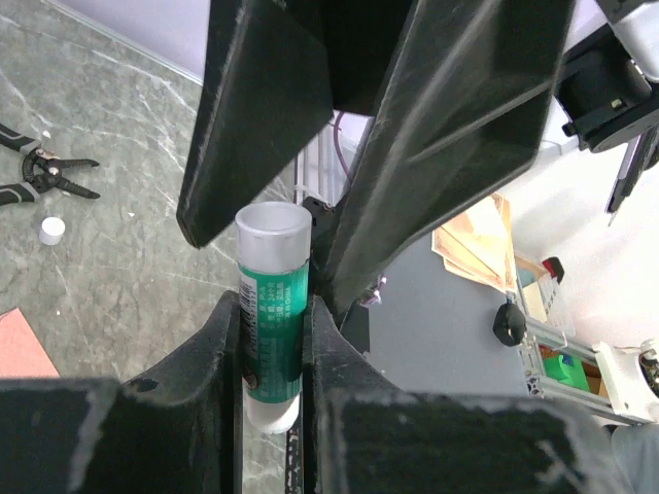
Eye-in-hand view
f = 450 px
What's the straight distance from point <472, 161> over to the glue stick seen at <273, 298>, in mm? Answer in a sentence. Point <472, 161> and the glue stick seen at <273, 298> are 68 millimetres apart.
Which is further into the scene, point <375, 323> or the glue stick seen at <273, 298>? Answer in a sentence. Looking at point <375, 323> and the glue stick seen at <273, 298>, the one further back is point <375, 323>.
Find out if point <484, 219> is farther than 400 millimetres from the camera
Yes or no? Yes
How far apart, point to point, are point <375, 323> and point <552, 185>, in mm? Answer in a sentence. The segment joining point <375, 323> and point <552, 185> has a length of 891 millimetres.
